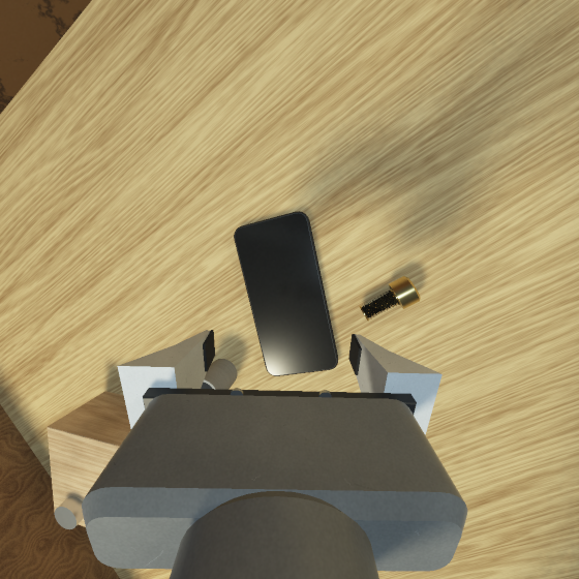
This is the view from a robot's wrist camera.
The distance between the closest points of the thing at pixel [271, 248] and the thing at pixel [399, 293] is 1.1 inches.
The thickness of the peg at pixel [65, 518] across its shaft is 1.0 inches.
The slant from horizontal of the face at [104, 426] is 90°.
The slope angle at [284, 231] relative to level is 0°.
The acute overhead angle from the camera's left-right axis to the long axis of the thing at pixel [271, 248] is 77°.
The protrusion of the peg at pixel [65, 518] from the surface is 0.4 inches.
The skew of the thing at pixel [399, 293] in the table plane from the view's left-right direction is 32°.
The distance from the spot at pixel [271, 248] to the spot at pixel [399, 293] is 4.6 inches.
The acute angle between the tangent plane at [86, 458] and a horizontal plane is 0°.
